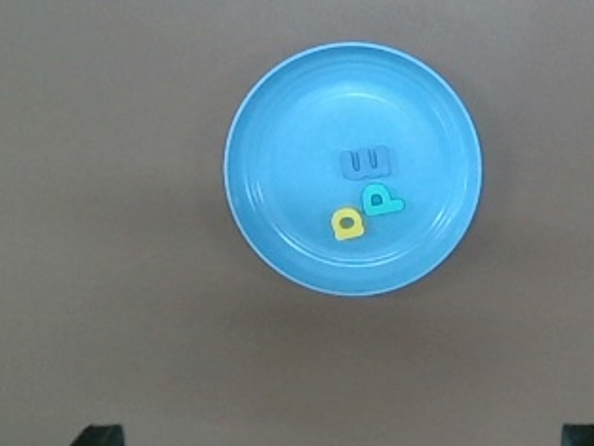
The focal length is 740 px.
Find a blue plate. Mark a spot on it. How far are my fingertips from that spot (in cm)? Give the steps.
Where the fingertips would meet: at (346, 440), depth ~ 16.4 cm
Blue plate: at (355, 170), depth ~ 58.9 cm
Ahead = object depth - fingertip depth = 58.9 - 16.4 = 42.5 cm
Right of the fingertips ~ -1.9 cm
Down from the fingertips ~ -5.4 cm
Distance = sqrt(ahead**2 + right**2 + down**2) = sqrt(42.5**2 + (-1.9)**2 + (-5.4)**2) = 42.9 cm
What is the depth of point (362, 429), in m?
0.627
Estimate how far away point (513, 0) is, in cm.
57.7
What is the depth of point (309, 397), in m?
0.622
